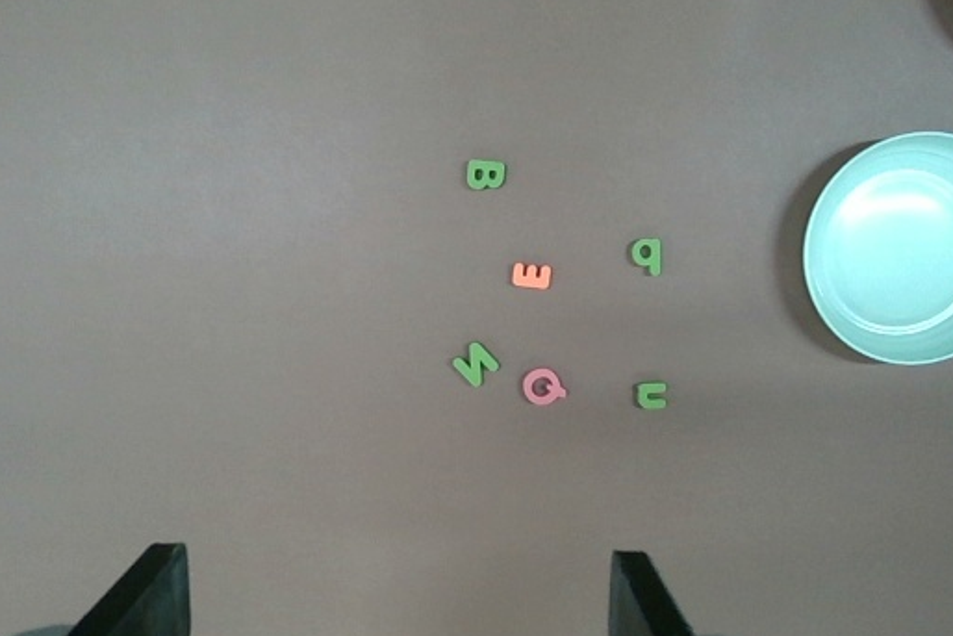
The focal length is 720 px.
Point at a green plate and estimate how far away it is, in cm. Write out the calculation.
Pixel: (918, 232)
Edge pixels: (917, 132), (917, 362)
Apparent span = 362 - 132 = 230 px
Actual span ≈ 19.8 cm
Distance = focal length × actual span / apparent span = 720 × 19.8 / 230 = 62.0 cm
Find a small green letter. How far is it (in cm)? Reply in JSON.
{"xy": [486, 175], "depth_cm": 62.1}
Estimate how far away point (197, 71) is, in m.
0.612
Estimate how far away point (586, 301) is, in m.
0.637
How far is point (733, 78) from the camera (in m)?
0.615
